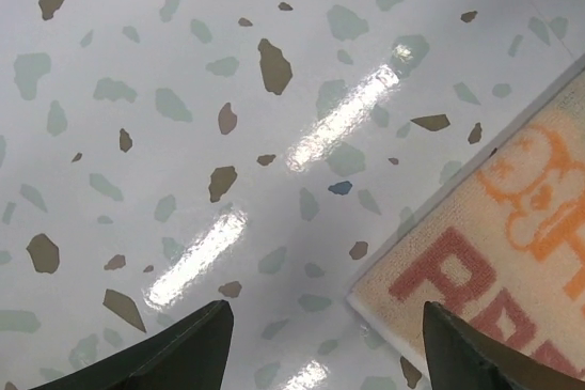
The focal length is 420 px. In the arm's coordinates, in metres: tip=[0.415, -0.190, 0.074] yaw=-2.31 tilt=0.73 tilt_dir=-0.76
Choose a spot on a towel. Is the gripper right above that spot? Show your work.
Towel: pixel (553, 250)
Where the gripper would land: (328, 277)
Error right in the picture ≈ 0.114 m
Error up in the picture ≈ 0.013 m
Picture right, in the arm's axes = (cos(yaw), sin(yaw)) = (cos(-2.31), sin(-2.31)) = (-0.674, -0.739)
Picture up, in the arm's axes = (-sin(yaw), cos(yaw)) = (0.739, -0.674)
Move = error right × picture right + error up × picture up = 0.114 × (-0.674, -0.739) + 0.013 × (0.739, -0.674) = (-0.067, -0.093) m
New position = tip + move = (0.415, -0.190) + (-0.067, -0.093) = (0.348, -0.283) m
Distance to move = √((-0.067)² + (-0.093)²) = 0.115 m
Lined up (within 0.02 m)? 0.115 ≥ 0.02, so no
